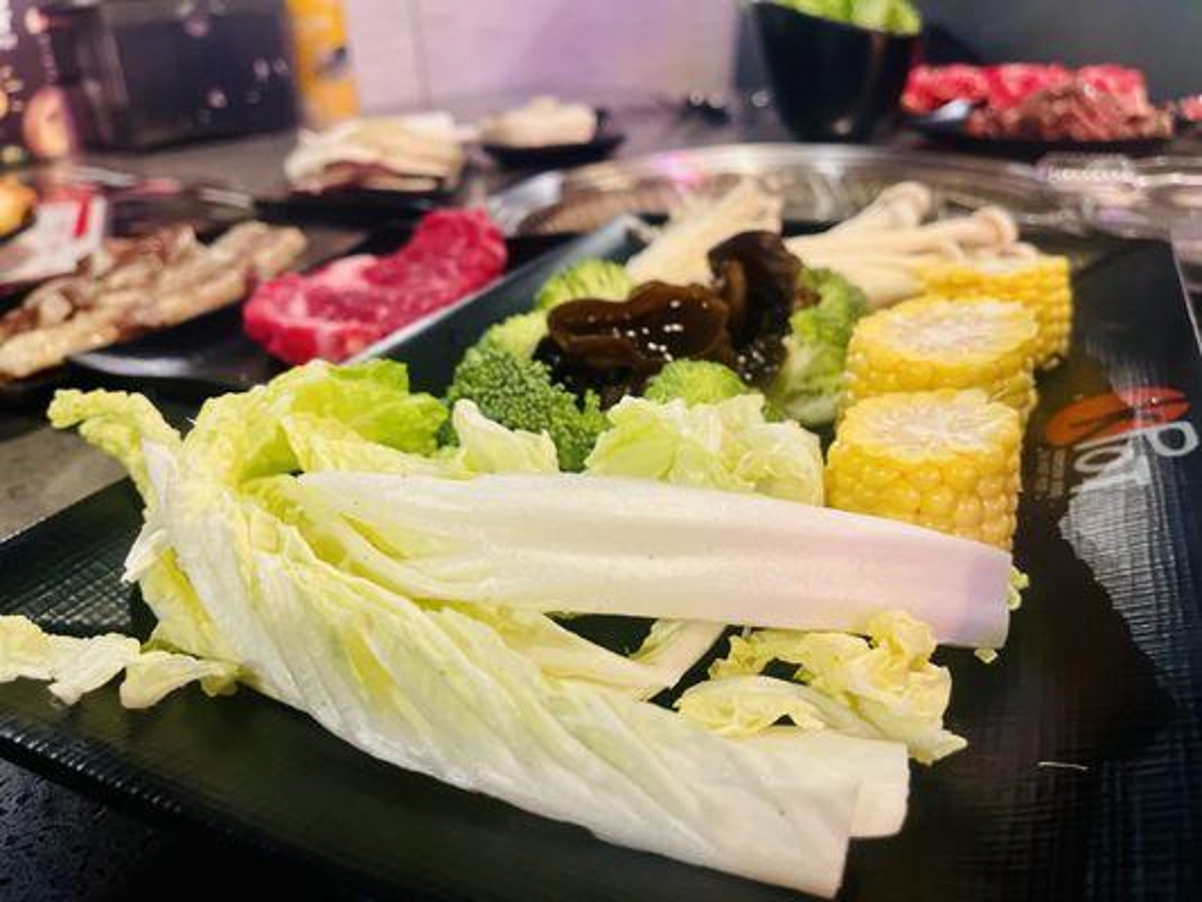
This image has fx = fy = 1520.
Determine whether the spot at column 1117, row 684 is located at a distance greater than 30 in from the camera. No.
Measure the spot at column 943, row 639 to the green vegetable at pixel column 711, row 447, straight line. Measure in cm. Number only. 7.3
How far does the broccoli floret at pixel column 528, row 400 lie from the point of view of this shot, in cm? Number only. 42.7
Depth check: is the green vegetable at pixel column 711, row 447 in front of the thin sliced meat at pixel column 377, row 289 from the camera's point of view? Yes.
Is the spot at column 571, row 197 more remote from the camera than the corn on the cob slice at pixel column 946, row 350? Yes.
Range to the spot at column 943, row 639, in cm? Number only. 36.5
